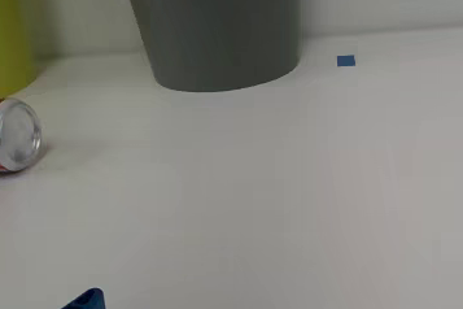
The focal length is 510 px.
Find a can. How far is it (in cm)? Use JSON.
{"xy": [11, 136], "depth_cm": 35.5}
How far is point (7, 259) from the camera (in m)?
0.28
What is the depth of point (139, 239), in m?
0.28
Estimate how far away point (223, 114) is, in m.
0.43
